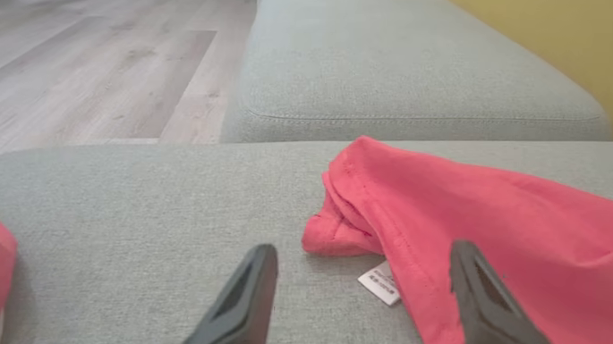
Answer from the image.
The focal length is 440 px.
Could you tell me how far apart pixel column 290, row 342 and pixel column 483, row 210 really are? Reply in plain English. Answer: The segment joining pixel column 290, row 342 and pixel column 483, row 210 has a length of 4.5 inches.
Please tell me the depth of the floor at column 12, row 66 as seen from the camera. Reply in plain English. Answer: From where the picture was taken, the floor at column 12, row 66 is about 72.2 inches away.
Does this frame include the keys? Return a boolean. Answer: False
